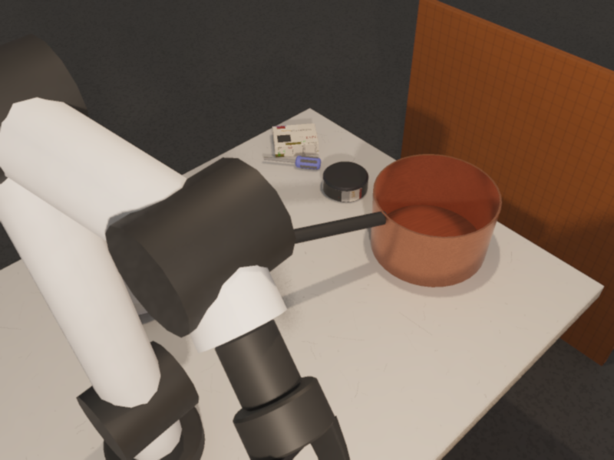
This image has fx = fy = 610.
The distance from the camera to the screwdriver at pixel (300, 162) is 117 centimetres.
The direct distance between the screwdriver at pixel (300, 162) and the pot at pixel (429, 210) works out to 26 centimetres.
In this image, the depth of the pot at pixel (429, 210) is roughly 109 centimetres.
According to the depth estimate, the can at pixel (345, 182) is 111 centimetres from the camera.
